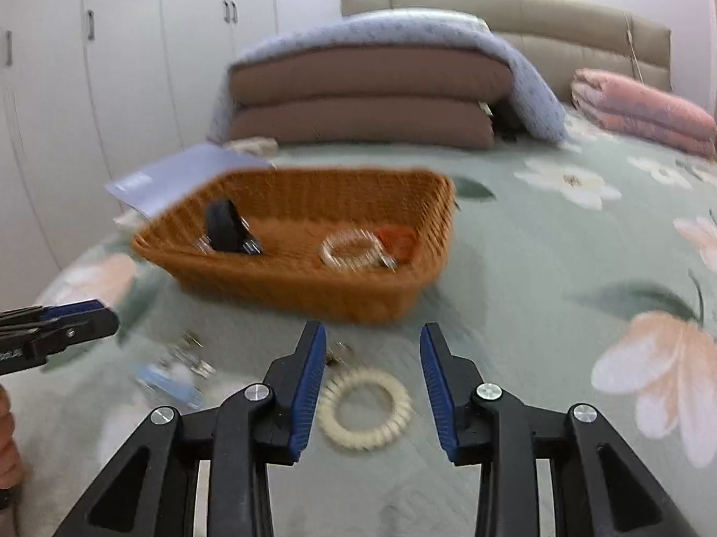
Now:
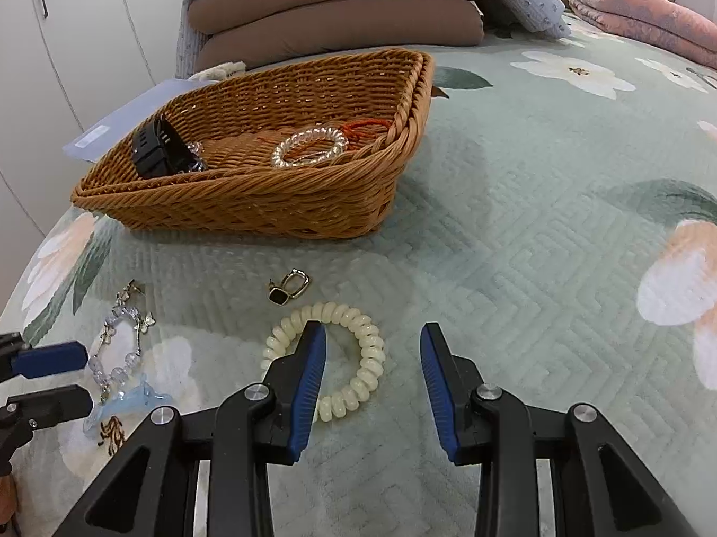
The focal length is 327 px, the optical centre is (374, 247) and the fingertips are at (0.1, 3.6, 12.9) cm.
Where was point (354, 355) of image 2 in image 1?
[387, 407]
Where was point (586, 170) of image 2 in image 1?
[566, 275]
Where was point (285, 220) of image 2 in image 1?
[333, 307]
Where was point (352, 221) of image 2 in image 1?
[387, 314]
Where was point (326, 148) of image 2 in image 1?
[364, 249]
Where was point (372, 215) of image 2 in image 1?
[402, 311]
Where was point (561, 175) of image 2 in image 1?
[546, 279]
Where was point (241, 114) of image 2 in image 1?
[286, 200]
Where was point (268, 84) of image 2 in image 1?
[313, 180]
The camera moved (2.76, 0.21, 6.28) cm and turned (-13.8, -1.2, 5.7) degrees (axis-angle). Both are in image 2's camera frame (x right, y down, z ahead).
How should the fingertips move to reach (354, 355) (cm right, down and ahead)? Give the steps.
Match in image 1: (387, 407)
Lens distortion: too large to triangulate
Depth by eye ~ 13.6 cm
Right of the camera ~ -0.9 cm
Down from the camera ~ 4.7 cm
Offset = (right, down, depth) - fingertips = (-0.9, 4.7, 13.6) - (0.1, 3.6, 12.9) = (-1.0, 1.1, 0.7) cm
Is that point where the fingertips would close? maybe
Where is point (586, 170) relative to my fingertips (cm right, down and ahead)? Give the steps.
Match in image 1: (566, 275)
Lens distortion: too large to triangulate
Depth by eye ~ 19.8 cm
Right of the camera ~ 15.6 cm
Down from the camera ~ -5.7 cm
Offset = (right, down, depth) - fingertips = (15.6, -5.7, 19.8) - (0.1, 3.6, 12.9) = (15.5, -9.3, 6.9) cm
Is that point where the fingertips would close? no
